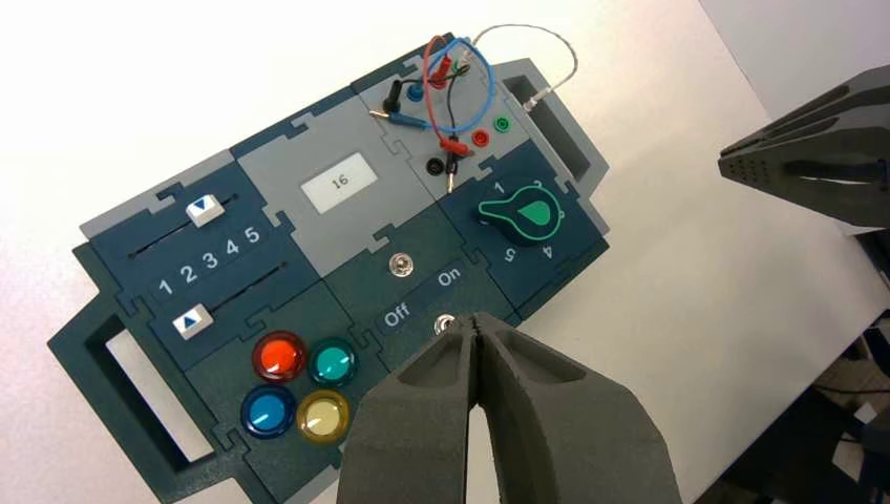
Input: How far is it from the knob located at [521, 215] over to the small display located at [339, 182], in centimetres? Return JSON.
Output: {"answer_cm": 13.3}
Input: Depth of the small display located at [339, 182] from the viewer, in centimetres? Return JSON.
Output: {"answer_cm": 32.5}
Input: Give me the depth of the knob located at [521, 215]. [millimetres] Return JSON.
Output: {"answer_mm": 332}
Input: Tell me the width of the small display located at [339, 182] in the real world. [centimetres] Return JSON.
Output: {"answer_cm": 2.5}
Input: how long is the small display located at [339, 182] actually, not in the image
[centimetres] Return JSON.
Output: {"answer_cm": 4.8}
